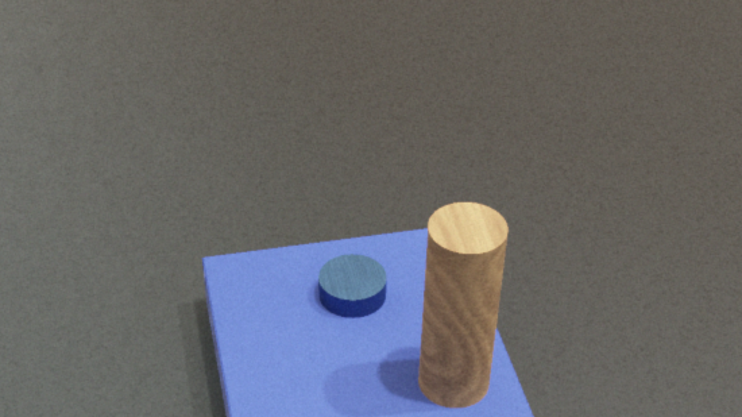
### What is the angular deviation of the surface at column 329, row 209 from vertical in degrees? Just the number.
90

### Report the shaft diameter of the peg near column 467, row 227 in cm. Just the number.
1.8

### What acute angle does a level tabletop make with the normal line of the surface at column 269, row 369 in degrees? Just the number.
90

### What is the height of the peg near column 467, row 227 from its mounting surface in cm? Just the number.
5.2

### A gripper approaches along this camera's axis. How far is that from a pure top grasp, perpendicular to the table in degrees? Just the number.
51

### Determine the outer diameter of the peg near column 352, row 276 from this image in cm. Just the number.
1.9

